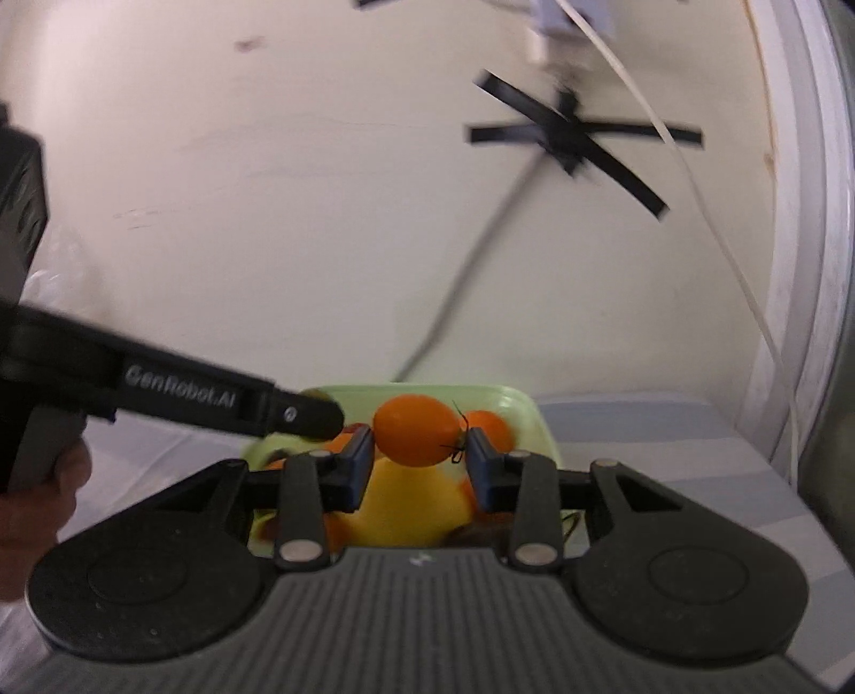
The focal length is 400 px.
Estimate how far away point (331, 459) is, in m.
0.10
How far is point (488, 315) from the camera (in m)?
0.38
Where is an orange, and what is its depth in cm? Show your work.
Pixel: (417, 432)
Opposite edges: (416, 394), (416, 466)
Apparent size = 466 - 394 = 72 px
True size ≈ 2.7 cm
Depth = focal length * true size / apparent size = 400 * 2.7 / 72 = 15.0 cm
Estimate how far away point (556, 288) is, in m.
0.36
